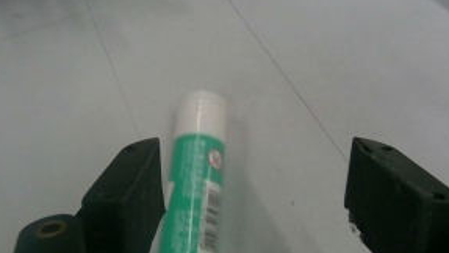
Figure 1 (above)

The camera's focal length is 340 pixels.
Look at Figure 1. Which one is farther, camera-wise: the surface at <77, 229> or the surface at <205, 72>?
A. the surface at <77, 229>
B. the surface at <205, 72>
B
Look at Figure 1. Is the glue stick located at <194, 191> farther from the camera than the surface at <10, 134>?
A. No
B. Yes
A
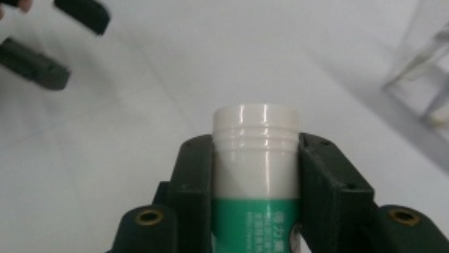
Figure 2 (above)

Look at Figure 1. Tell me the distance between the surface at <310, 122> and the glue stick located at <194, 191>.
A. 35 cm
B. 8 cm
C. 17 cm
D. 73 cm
B
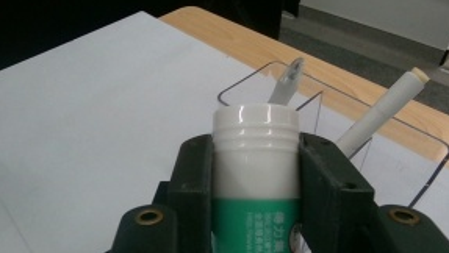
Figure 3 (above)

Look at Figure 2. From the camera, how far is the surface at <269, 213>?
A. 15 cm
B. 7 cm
B
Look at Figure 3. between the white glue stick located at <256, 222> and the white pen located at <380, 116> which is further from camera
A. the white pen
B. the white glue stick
A
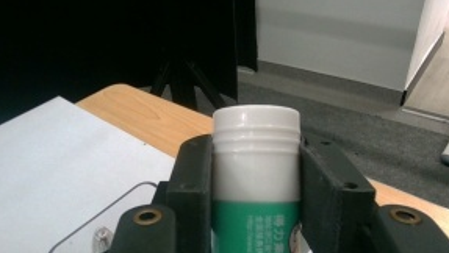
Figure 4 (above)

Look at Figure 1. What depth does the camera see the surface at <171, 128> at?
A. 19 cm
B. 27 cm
A
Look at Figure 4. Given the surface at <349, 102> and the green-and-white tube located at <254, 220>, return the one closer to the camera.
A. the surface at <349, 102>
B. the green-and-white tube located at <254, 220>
B
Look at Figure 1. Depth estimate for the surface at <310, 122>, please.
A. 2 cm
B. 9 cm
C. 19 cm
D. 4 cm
C
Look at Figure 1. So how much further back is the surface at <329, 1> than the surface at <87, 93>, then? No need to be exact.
3 cm.
